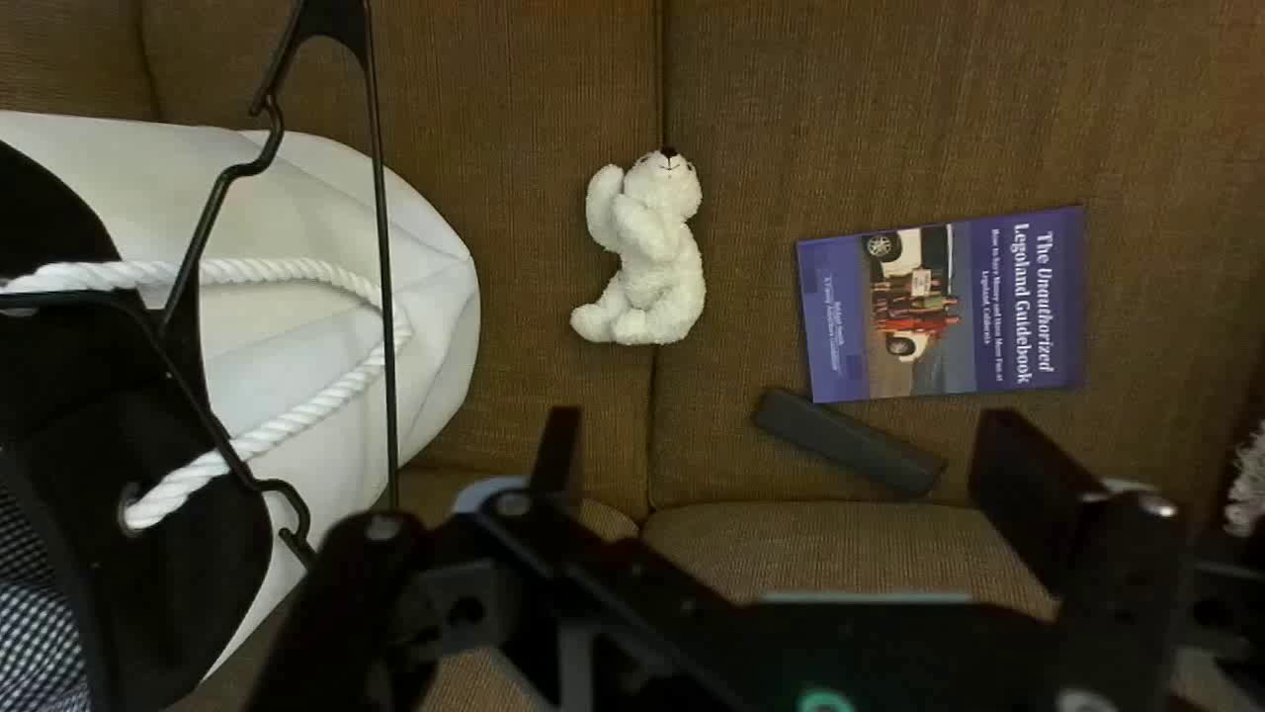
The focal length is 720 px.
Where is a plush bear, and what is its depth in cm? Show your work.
Position in the image: (653, 263)
Edges: (634, 345), (653, 150)
Apparent span = sqrt((653 - 634)**2 + (345 - 150)**2) = 196 px
Real span ~ 17.4 cm
Depth = focal length * real span / apparent span = 720 * 17.4 / 196 = 63.9 cm
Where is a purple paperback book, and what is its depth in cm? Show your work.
Position in the image: (988, 316)
Edges: (939, 224), (950, 395)
Apparent span = sqrt((950 - 939)**2 + (395 - 224)**2) = 171 px
Real span ~ 15.3 cm
Depth = focal length * real span / apparent span = 720 * 15.3 / 171 = 64.4 cm
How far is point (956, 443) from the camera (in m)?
0.671
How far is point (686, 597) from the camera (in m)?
0.087
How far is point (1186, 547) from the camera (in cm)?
10.4
